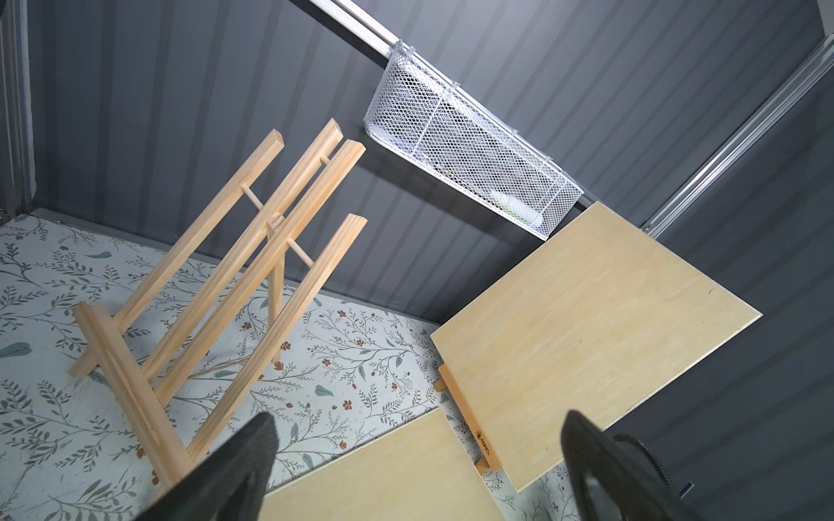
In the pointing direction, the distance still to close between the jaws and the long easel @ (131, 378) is 14.5 cm.
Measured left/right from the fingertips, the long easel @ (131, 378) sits 28.1 cm left.
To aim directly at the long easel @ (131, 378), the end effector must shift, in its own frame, down.
